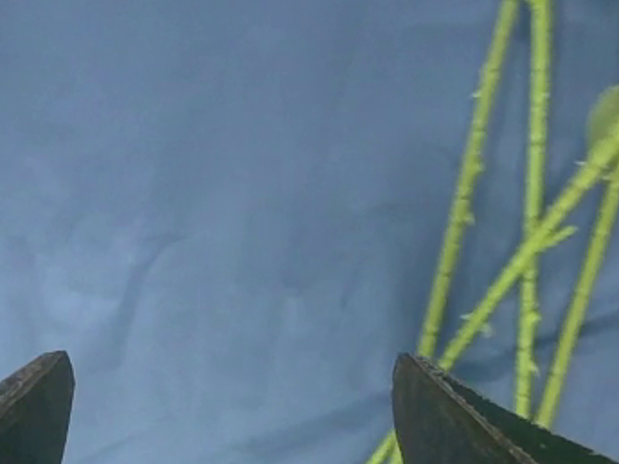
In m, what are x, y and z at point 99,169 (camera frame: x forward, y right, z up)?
(0.313, -0.095, 0.028)

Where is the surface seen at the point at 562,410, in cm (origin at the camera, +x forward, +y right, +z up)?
(26.3, 9.2, -6.6)

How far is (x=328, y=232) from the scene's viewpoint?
289 mm

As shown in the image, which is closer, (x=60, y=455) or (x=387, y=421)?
(x=60, y=455)

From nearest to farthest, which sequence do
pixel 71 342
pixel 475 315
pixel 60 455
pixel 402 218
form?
pixel 60 455
pixel 475 315
pixel 402 218
pixel 71 342

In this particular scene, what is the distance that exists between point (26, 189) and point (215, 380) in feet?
0.420

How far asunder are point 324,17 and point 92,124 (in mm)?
114

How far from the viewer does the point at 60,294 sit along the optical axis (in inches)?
12.17

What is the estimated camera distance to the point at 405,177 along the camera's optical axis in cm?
28.6

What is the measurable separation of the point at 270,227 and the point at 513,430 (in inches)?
7.90

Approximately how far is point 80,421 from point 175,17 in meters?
0.186

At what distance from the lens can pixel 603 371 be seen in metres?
0.263

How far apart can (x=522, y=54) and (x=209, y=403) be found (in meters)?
0.186

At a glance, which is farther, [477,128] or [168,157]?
[168,157]

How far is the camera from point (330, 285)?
286mm

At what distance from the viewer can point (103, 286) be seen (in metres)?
0.306

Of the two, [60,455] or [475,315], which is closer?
[60,455]

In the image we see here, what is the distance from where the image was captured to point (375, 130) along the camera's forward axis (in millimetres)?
291

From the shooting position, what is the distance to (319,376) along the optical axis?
0.282 metres

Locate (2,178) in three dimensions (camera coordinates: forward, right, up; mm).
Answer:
(323, -146, 25)

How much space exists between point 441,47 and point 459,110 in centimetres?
2.7

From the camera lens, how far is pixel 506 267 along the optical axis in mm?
271

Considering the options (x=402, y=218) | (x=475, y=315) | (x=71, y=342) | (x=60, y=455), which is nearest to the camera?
(x=60, y=455)
